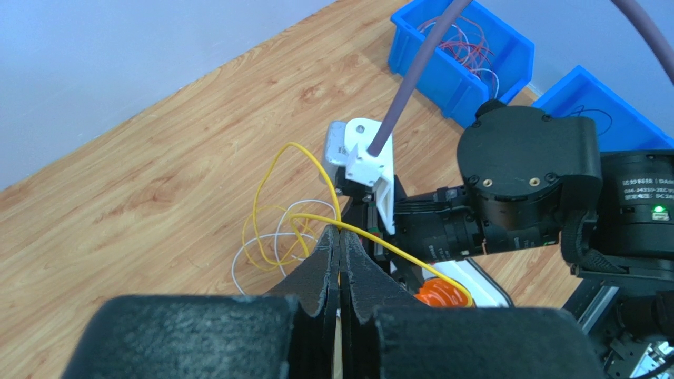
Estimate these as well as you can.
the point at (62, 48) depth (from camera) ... 42.7 cm
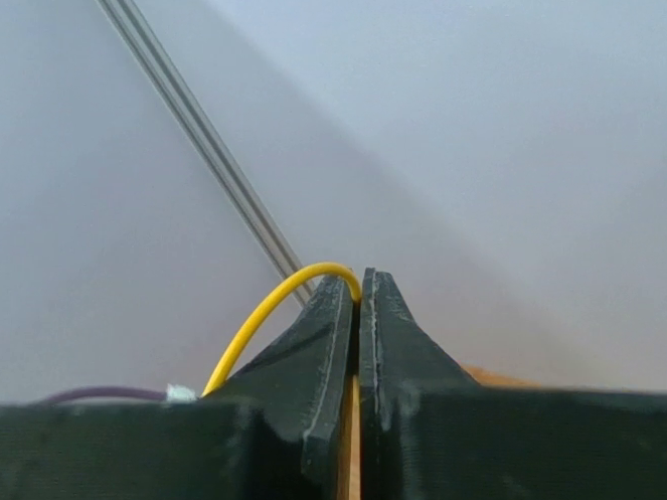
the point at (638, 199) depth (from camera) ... 57.5 cm
